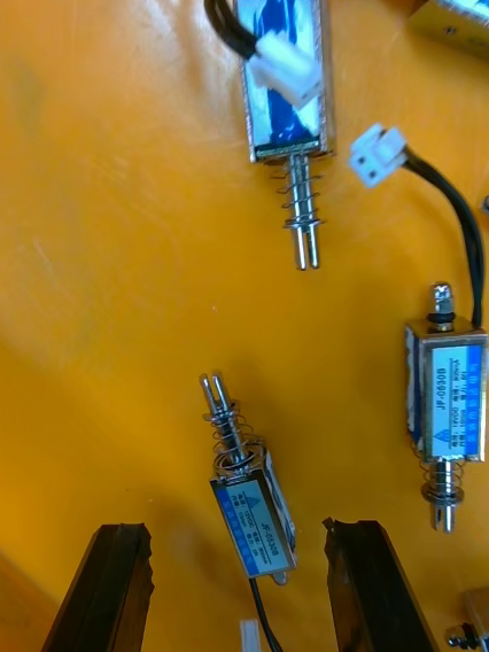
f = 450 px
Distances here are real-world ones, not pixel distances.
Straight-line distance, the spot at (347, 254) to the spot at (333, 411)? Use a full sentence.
Taking depth into account, the spot at (347, 254) and the spot at (333, 411) are 0.040 meters apart.
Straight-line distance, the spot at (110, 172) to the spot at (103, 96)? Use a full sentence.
Taking depth into account, the spot at (110, 172) and the spot at (103, 96) are 0.016 meters apart.
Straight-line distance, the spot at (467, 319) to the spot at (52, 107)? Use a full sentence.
Taking depth into account, the spot at (467, 319) and the spot at (52, 107) are 0.107 meters apart.
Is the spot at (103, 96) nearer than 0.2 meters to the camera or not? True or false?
True
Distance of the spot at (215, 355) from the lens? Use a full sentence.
From the look of it, the spot at (215, 355) is 0.112 meters from the camera.
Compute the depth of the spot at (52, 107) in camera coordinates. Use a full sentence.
The range from the camera to the spot at (52, 107) is 0.100 meters.
